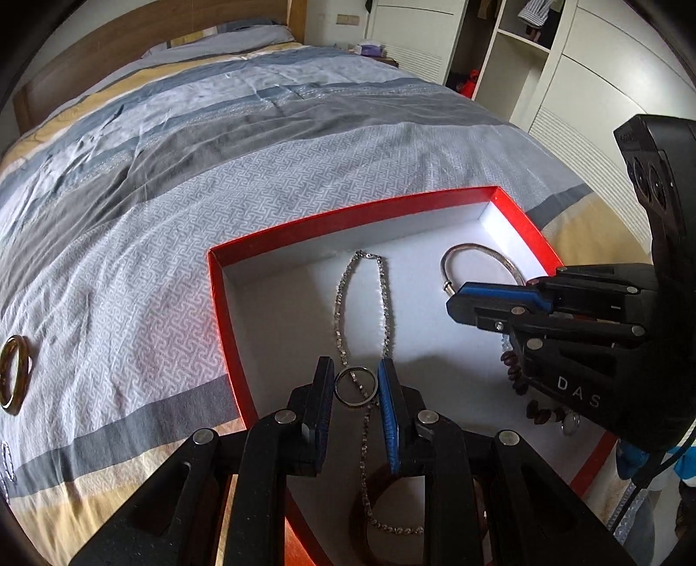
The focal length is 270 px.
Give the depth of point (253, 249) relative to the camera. ~13.0 cm
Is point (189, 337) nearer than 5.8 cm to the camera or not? no
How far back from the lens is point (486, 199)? ~18.4 cm
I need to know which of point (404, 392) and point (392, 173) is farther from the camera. point (392, 173)
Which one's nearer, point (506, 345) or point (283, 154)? point (506, 345)
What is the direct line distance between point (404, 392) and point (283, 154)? ~22.6 cm
